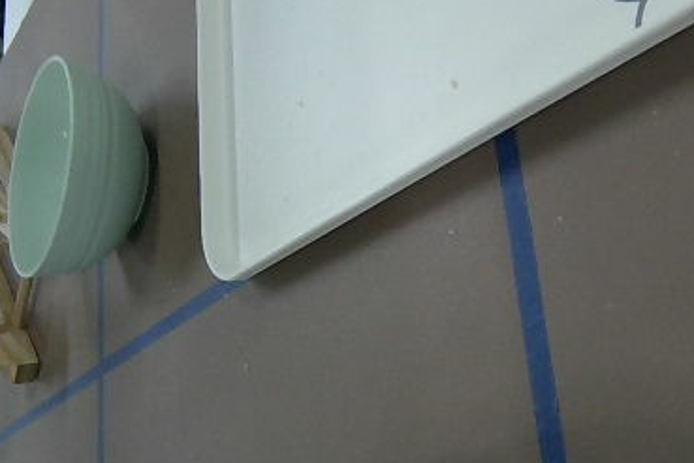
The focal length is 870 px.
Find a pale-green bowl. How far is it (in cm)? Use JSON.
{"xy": [78, 177], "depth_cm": 48.1}
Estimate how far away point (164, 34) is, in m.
0.541
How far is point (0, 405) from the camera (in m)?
0.754
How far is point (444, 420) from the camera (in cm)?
29.5
